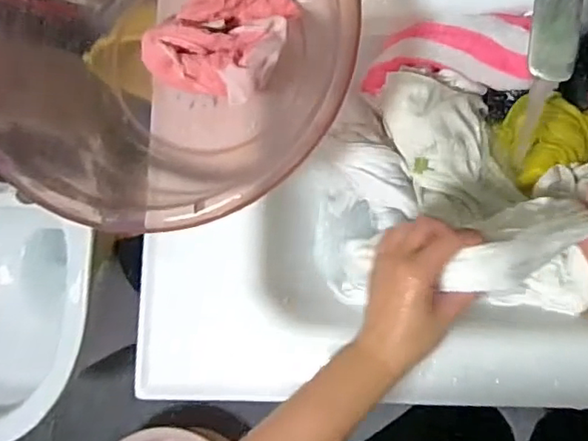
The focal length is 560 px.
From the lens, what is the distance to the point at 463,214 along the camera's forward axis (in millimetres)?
555

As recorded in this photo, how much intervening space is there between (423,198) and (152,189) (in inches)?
10.64

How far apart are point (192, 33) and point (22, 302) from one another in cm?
102.4

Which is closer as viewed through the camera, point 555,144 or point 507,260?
point 507,260

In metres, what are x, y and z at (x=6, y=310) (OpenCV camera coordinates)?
(-0.569, 0.165, 1.362)

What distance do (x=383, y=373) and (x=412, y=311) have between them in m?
0.047

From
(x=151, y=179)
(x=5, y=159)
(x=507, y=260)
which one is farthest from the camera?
(x=151, y=179)

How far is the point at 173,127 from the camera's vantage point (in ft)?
1.963

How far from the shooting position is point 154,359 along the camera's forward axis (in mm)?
614

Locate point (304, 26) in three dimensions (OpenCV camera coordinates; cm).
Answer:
(1.2, -20.0, 56.5)

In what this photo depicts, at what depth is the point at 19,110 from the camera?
525 millimetres

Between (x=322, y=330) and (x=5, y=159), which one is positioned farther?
(x=322, y=330)

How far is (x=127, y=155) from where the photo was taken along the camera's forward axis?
0.604 m

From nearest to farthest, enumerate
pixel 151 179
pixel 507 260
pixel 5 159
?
pixel 507 260
pixel 5 159
pixel 151 179

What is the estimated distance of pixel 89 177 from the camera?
57.9cm

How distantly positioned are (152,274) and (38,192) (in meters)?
0.129

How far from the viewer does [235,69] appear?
512mm

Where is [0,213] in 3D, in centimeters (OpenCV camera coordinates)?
(-57.8, -3.1, 131.4)

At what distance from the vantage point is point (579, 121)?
0.522m

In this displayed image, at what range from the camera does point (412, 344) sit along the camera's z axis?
0.433 m

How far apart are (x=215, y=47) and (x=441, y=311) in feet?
1.019

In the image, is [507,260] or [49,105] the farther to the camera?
[49,105]

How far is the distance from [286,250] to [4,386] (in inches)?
37.62
